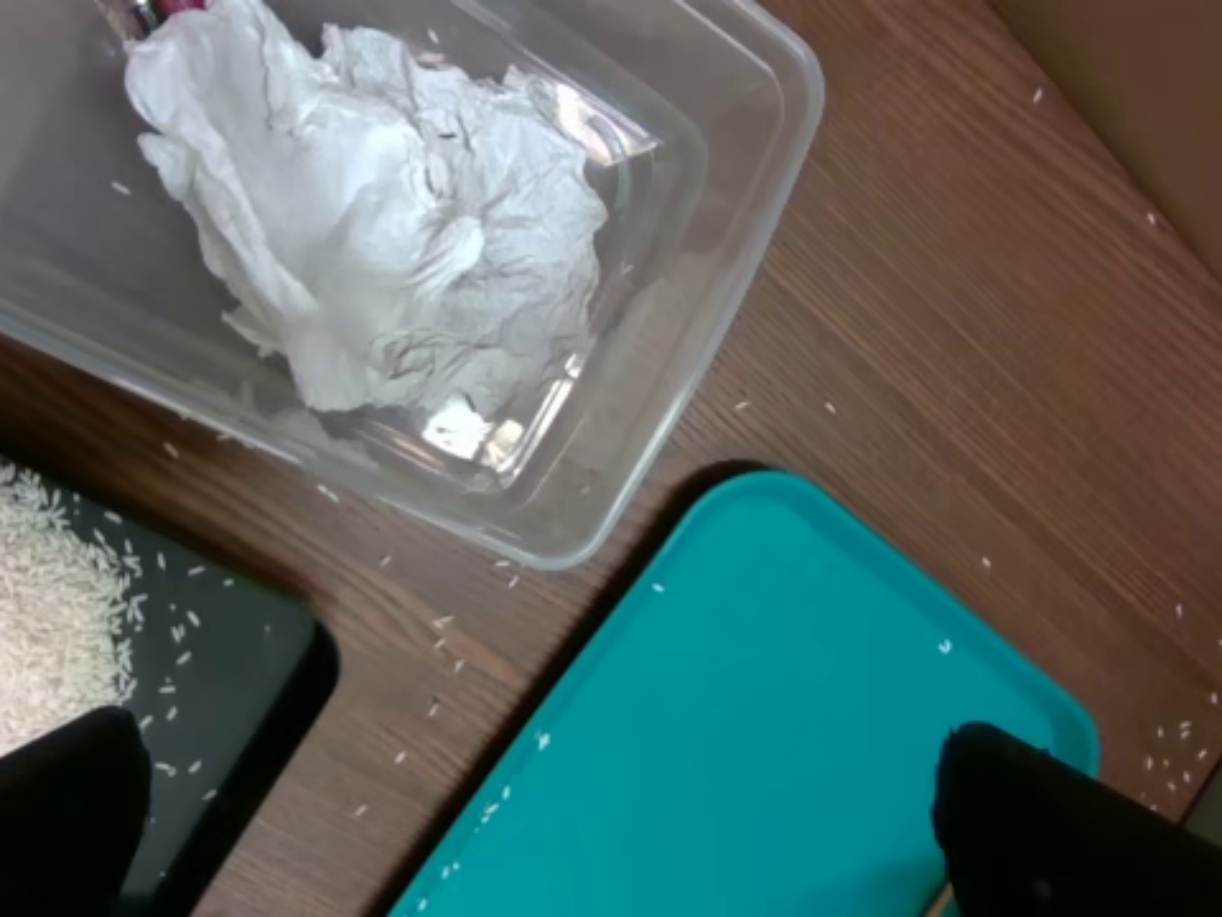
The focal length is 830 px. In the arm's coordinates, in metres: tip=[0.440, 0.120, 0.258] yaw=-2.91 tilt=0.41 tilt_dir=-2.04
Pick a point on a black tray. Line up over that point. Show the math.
Black tray: pixel (255, 678)
Spot straight below the gripper: (376, 451)
Gap right in the image ≈ -0.051 m
Gap up in the image ≈ -0.096 m
Image right, in the arm's axes = (cos(yaw), sin(yaw)) = (cos(-2.91), sin(-2.91)) = (-0.973, -0.230)
Image up, in the arm's axes = (-sin(yaw), cos(yaw)) = (0.230, -0.973)
Move = gap right × image right + gap up × image up = -0.051 × (-0.973, -0.230) + (-0.096) × (0.230, -0.973) = (0.028, 0.105) m
Target = tip + move = (0.440, 0.120) + (0.028, 0.105) = (0.468, 0.225) m
Distance to move = √(0.028² + 0.105²) = 0.109 m
Already lined up (within 0.02 m)? 0.109 ≥ 0.02, so no
